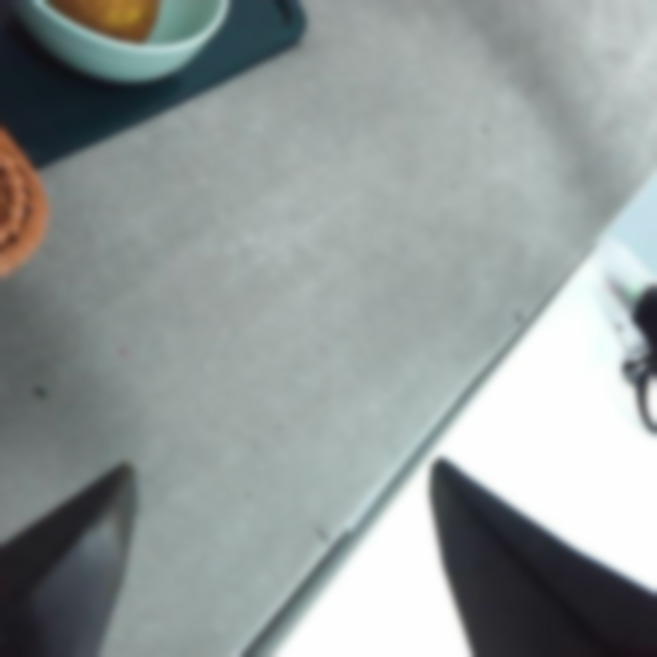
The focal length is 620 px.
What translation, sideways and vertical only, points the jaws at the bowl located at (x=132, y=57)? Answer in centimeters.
Left: 7.9 cm, up: 9.0 cm.

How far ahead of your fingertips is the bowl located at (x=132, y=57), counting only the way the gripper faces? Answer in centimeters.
Roughly 24.0 cm.

